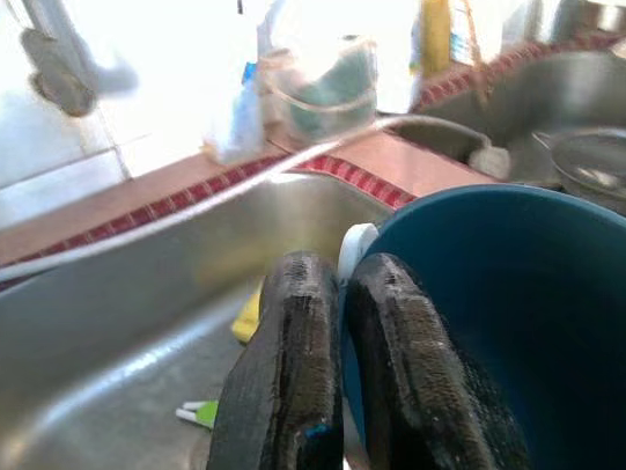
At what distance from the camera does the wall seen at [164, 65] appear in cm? 45.0 cm
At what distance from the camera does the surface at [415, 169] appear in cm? 43.4 cm
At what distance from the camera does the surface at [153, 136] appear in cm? 47.3 cm
